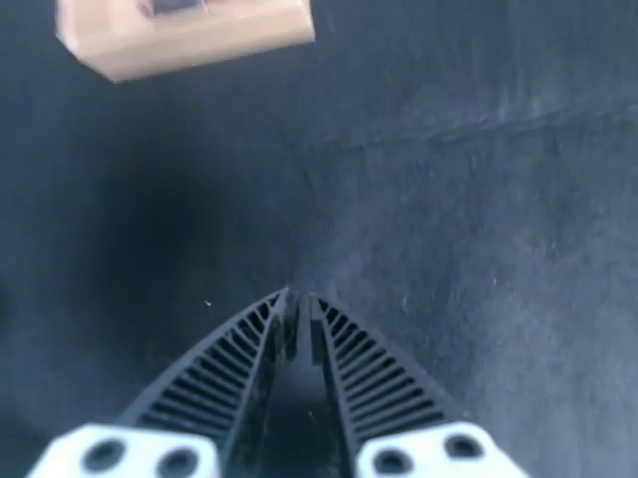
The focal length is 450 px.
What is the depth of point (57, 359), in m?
0.323
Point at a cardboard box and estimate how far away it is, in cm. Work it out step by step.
Pixel: (186, 34)
Opposite edges: (61, 41), (312, 41)
Span in pixels = 312 - 61 = 251 px
Physical span ≈ 16.0 cm
Distance from the camera = focal length · physical span / span in pixels = 450 · 16.0 / 251 = 28.7 cm
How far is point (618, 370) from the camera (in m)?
0.258
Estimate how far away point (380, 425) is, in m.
0.084
